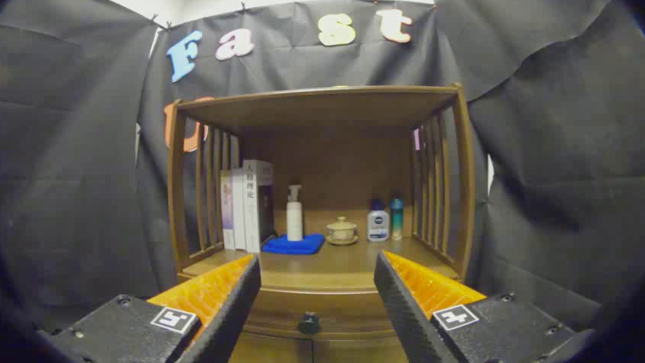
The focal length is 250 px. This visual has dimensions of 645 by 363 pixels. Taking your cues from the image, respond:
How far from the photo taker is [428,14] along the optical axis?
3.220ft

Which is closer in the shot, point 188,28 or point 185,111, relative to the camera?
point 185,111

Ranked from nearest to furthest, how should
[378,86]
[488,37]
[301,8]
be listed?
[378,86] < [488,37] < [301,8]

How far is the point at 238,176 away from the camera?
0.589 m

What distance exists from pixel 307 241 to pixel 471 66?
3.572 feet

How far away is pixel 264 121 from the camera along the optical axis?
1.840 feet

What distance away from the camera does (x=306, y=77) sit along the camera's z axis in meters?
1.068

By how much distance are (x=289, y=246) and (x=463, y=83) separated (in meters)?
1.108

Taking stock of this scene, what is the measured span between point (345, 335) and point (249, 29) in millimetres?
1571

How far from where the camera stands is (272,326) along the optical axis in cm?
38.3

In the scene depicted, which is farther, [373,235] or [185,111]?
[373,235]

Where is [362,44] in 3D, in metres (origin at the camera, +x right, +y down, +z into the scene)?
(0.207, -0.792, 1.046)

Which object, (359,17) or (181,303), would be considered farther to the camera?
(359,17)

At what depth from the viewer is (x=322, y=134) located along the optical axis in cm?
72.5

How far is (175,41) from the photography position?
1.084 metres

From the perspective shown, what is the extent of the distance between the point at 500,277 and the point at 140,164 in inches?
68.79

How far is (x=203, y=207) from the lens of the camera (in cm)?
51.7

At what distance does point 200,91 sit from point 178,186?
92.8cm

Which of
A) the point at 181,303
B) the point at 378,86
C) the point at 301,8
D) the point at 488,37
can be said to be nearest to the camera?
the point at 181,303

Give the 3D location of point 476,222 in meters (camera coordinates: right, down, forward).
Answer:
(0.687, 0.226, 0.924)

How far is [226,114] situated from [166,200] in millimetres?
860

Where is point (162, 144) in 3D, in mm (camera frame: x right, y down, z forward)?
(-804, -192, 1023)

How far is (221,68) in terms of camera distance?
1.082m
